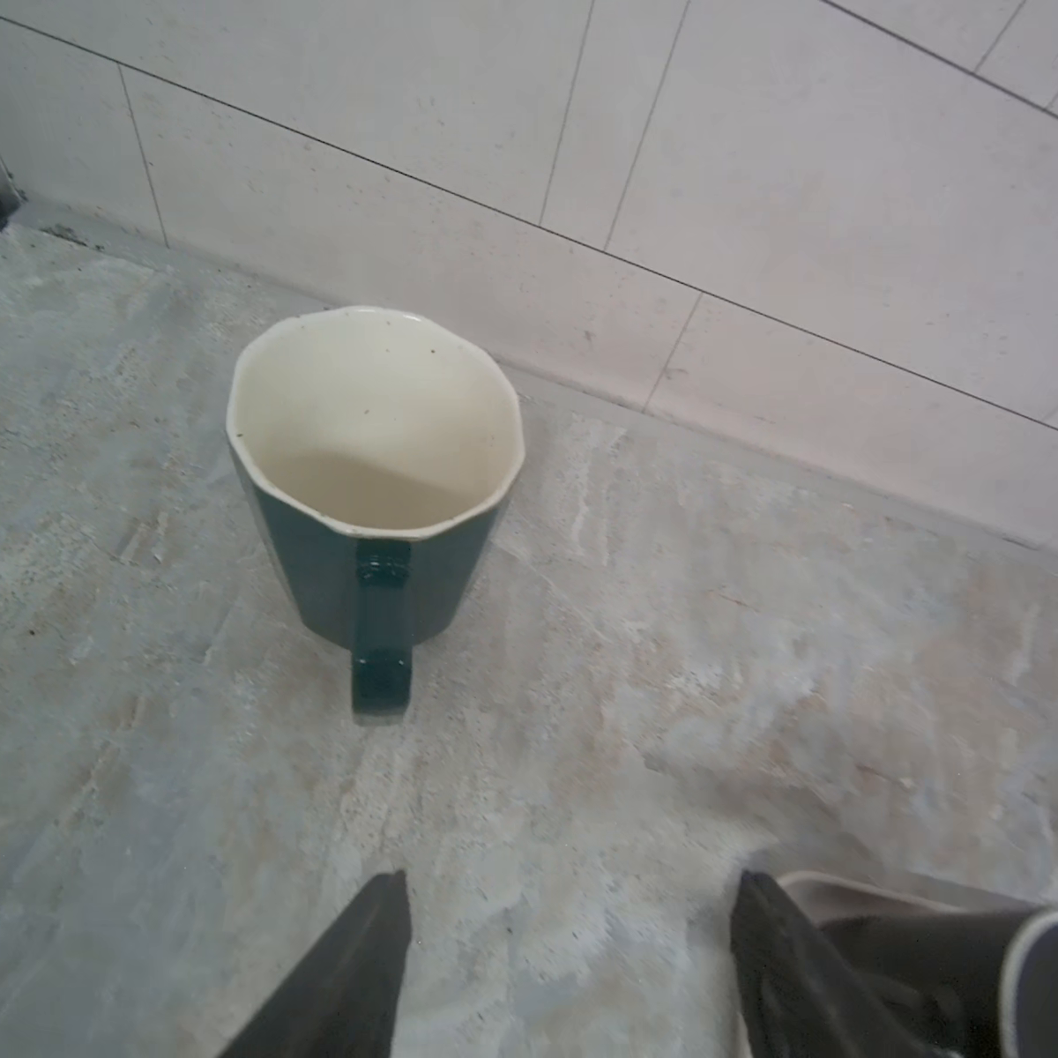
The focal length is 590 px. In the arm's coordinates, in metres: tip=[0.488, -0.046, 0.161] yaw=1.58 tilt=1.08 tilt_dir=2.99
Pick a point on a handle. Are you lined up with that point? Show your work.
Handle: pixel (385, 556)
Spot straight below the gripper: (445, 954)
Offset right in the image ≈ -0.039 m
Offset up in the image ≈ 0.081 m
Image right, in the arm's axes = (cos(yaw), sin(yaw)) = (cos(1.58), sin(1.58)) = (-0.009, 1.000)
Image up, in the arm's axes = (-sin(yaw), cos(yaw)) = (-1.000, -0.009)
Move = offset right * image right + offset up * image up = -0.039 * (-0.009, 1.000) + 0.081 * (-1.000, -0.009) = (-0.081, -0.040) m
Goal = tip + move = (0.488, -0.046) + (-0.081, -0.040) = (0.407, -0.086) m
Length of the move = sqrt((-0.081)^2 + (-0.040)^2) = 0.090 m
Lined up (within 0.02 m)? 0.090 >= 0.02, so no
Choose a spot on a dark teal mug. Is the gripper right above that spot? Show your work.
Dark teal mug: pixel (374, 424)
Spot straight below the gripper: (445, 954)
Offset right in the image ≈ -0.054 m
Offset up in the image ≈ 0.156 m
Image right, in the arm's axes = (cos(yaw), sin(yaw)) = (cos(1.58), sin(1.58)) = (-0.009, 1.000)
Image up, in the arm's axes = (-sin(yaw), cos(yaw)) = (-1.000, -0.009)
Move = offset right * image right + offset up * image up = -0.054 * (-0.009, 1.000) + 0.156 * (-1.000, -0.009) = (-0.156, -0.055) m
Goal = tip + move = (0.488, -0.046) + (-0.156, -0.055) = (0.332, -0.101) m
Length of the move = sqrt((-0.156)^2 + (-0.055)^2) = 0.165 m
Lined up (within 0.02 m)? 0.165 >= 0.02, so no
